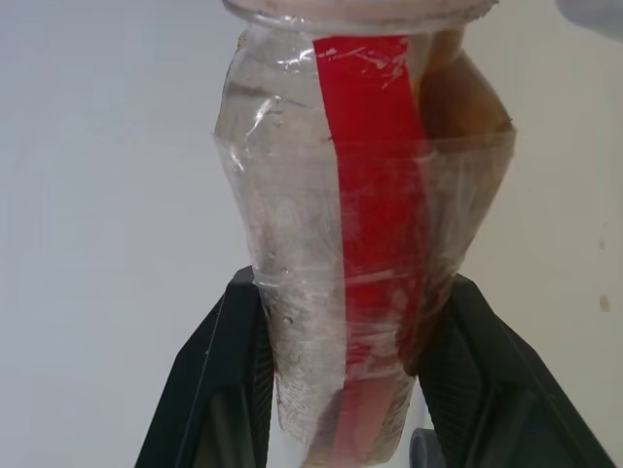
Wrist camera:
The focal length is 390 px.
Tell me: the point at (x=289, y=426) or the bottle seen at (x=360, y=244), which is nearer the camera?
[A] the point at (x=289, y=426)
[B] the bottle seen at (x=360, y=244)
B
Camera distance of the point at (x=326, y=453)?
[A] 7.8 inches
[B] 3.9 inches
B
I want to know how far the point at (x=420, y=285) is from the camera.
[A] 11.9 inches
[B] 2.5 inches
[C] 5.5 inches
B
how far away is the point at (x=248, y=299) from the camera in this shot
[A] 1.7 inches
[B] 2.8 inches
B
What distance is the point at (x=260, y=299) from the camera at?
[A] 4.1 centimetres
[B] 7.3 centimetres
B
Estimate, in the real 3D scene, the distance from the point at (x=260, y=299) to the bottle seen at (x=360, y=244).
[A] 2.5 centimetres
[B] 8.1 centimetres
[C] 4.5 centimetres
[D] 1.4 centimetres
A
